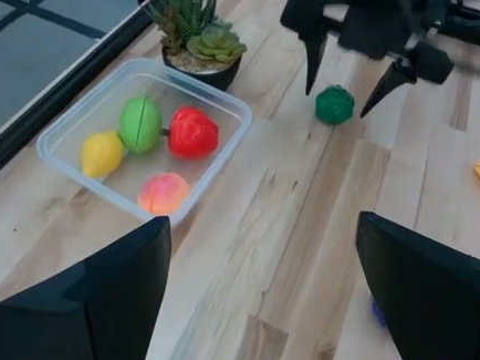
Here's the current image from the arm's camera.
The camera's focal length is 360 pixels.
The green fruit seen at (141, 115) measures 46 mm across.
A gripper closing on the lemon seen at (104, 148) needs an opening of about 42 mm.
Measured end to end, the green fruit seen at (141, 115) is approximately 68 mm.
The camera's distance to the lemon seen at (104, 148) comes out to 385 mm.
